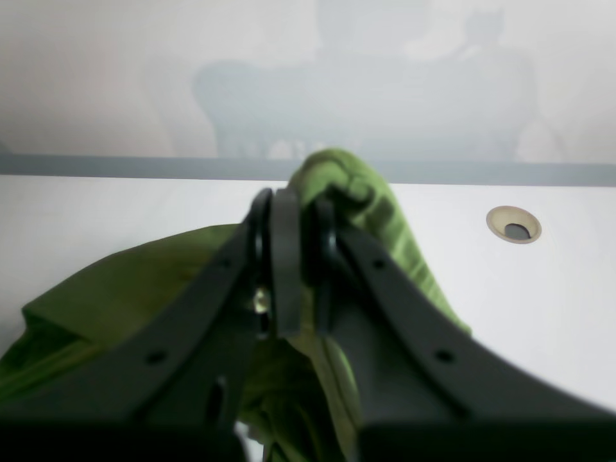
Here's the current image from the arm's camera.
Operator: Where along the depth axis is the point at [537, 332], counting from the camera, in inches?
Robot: 15.7 inches
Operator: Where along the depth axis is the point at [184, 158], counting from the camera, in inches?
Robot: 25.2 inches
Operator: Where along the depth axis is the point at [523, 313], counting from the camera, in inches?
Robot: 16.3 inches
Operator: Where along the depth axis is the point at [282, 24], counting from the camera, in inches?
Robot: 18.4 inches
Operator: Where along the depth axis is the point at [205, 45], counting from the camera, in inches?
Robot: 19.5 inches
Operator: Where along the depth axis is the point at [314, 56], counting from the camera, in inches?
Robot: 19.5 inches
